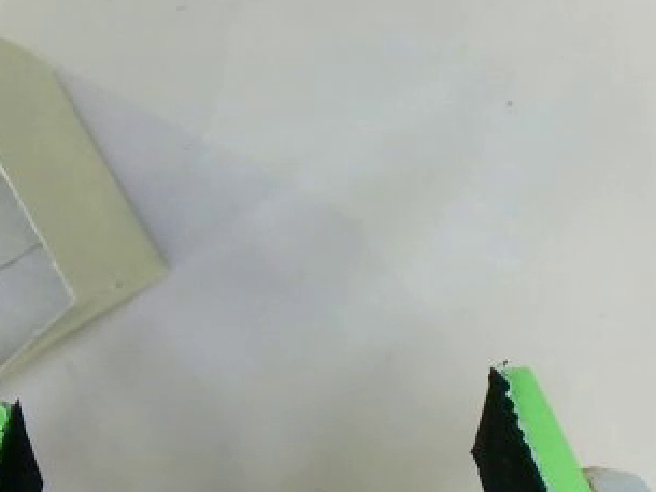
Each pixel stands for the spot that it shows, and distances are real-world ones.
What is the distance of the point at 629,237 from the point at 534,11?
78 mm

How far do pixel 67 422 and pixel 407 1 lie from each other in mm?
174

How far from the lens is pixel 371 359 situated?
238 mm

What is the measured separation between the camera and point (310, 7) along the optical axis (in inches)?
9.42

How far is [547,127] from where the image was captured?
239mm

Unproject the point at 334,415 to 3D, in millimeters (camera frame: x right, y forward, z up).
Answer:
(3, 238, -52)

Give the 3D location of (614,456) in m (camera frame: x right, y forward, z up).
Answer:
(0.095, 0.238, -0.068)

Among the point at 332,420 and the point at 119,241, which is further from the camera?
the point at 332,420

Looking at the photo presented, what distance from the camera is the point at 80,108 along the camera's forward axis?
0.24 m

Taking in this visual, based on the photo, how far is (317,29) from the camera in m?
0.24

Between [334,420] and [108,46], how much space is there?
13.9cm

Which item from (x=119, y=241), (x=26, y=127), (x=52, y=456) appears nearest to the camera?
(x=26, y=127)

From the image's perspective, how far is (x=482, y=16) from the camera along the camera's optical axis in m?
0.24

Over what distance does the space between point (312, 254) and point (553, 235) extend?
2.98 inches

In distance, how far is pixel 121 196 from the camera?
237 mm

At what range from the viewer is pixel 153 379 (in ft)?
0.78

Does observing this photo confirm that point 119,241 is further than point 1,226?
No

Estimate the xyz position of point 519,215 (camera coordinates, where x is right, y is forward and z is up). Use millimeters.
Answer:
(60, 239, 9)

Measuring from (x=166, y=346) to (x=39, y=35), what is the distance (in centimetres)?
11.1

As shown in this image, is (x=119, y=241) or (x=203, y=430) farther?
(x=203, y=430)

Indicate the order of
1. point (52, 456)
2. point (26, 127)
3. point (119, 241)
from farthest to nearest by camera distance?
1. point (52, 456)
2. point (119, 241)
3. point (26, 127)

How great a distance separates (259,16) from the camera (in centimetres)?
23.9

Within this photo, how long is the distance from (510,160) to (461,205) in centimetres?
2.1
